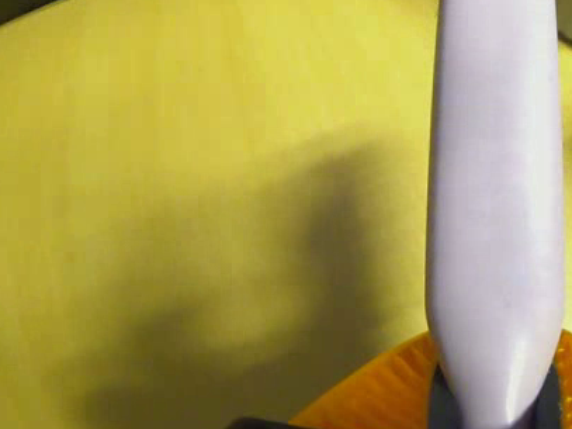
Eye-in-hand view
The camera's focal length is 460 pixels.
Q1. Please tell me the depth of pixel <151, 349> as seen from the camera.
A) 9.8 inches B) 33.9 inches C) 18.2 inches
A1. A

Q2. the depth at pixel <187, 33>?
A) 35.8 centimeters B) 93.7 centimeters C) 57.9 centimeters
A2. A

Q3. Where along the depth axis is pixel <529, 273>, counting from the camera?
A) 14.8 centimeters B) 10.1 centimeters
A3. B

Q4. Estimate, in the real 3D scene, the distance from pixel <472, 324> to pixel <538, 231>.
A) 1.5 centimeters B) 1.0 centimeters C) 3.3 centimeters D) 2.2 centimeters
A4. C

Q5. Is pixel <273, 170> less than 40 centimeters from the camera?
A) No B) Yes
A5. B

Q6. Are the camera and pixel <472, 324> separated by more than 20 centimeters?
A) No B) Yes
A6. A

